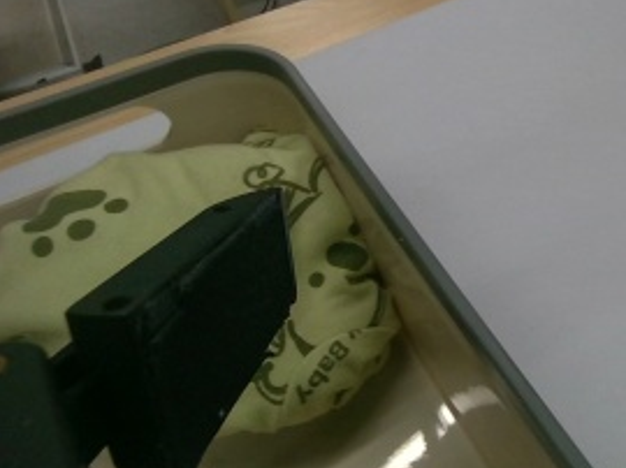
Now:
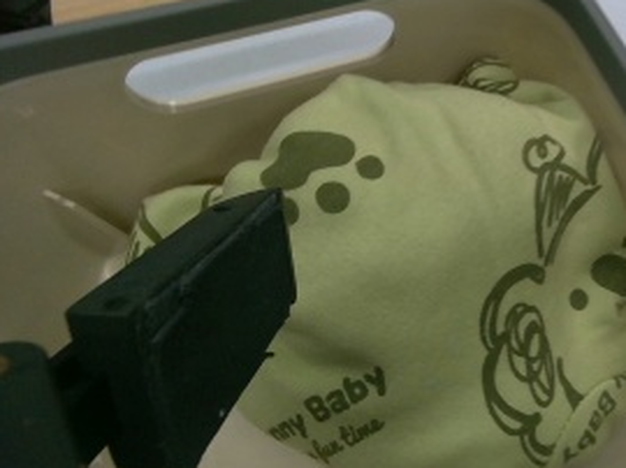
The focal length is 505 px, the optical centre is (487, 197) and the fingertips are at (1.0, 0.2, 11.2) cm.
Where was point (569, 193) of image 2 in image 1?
[291, 201]
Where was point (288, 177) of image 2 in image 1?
[45, 222]
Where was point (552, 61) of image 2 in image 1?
[292, 116]
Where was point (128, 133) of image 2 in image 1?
out of view
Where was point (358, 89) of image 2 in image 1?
[119, 159]
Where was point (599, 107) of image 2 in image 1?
[315, 137]
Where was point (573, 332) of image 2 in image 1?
[311, 303]
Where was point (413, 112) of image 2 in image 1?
[156, 164]
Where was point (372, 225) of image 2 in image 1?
[112, 243]
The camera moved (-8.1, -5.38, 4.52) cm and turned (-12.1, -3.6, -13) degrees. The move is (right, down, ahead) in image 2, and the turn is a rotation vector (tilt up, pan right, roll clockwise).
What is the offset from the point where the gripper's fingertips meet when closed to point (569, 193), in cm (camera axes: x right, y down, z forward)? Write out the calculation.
Match in image 1: (291, 201)
Lens distortion: small
Corrected for the turn = (291, 201) rotated by (12.1, 3.6, 13) degrees = (338, 53)
Parallax in x = 338 − 569 = -231 px
Pixels from centre = 338 − 487 = -149 px
Depth = (focal length × move right − pixels from centre × move ahead) ÷ parallax = (505 × (-8.1) − (-149) × 4.52) ÷ (-231) = (-4090.5 − (-673.48)) ÷ (-231) = -3417.02 ÷ (-231) = 14.8 cm
Right of the camera = (x − centre x) × depth ÷ focal length = (569 − 487) × 14.8 ÷ 505 = 2.4 cm
Down from the camera = (y − centre y) × depth ÷ focal length = (193 − 197) × 14.8 ÷ 505 = -0.1 cm
From the fingertips = (right, down, depth) − fingertips = (2.4, -0.1, 14.8) − (1.0, 0.2, 11.2) = (1.4, -0.3, 3.6) cm
Would the fingertips close on that exact spot? no
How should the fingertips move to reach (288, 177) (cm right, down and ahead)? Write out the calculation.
Match in image 1: (45, 222)
Lens distortion: small
Corrected for the turn = (45, 222) rotated by (12.1, 3.6, 13) degrees = (103, 21)
Parallax in x = 103 − 288 = -185 px
Pixels from centre = 103 − 487 = -384 px
Depth = (focal length × move right − pixels from centre × move ahead) ÷ parallax = (505 × (-8.1) − (-384) × 4.52) ÷ (-185) = (-4090.5 − (-1735.68)) ÷ (-185) = -2354.82 ÷ (-185) = 12.7 cm
Right of the camera = (x − centre x) × depth ÷ focal length = (288 − 487) × 12.7 ÷ 505 = -5.0 cm
Down from the camera = (y − centre y) × depth ÷ focal length = (177 − 197) × 12.7 ÷ 505 = -0.5 cm
From the fingertips = (right, down, depth) − fingertips = (-5.0, -0.5, 12.7) − (1.0, 0.2, 11.2) = (-6.0, -0.7, 1.5) cm
Would the fingertips close on that exact spot? no
